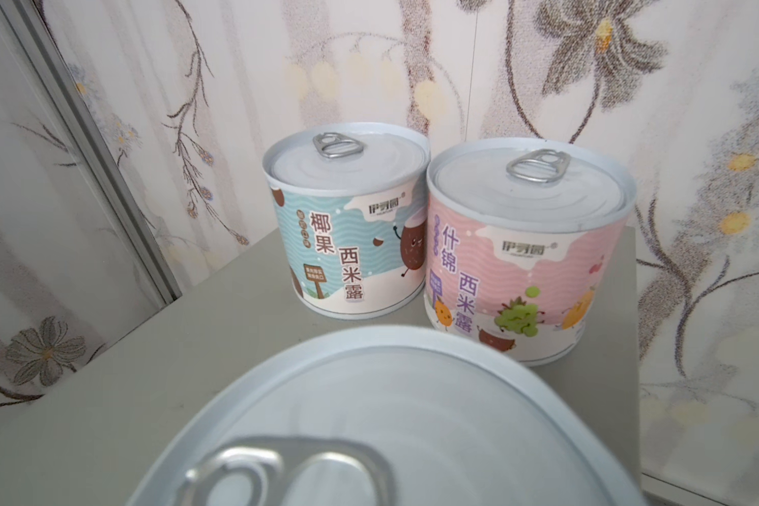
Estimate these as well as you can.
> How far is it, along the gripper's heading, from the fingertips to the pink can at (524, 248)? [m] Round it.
0.04 metres
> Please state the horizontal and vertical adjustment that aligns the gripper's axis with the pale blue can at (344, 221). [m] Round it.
0.02 metres left, then 0.05 metres up
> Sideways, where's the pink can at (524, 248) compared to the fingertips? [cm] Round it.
4 centimetres right
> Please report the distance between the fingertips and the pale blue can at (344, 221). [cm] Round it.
8 centimetres
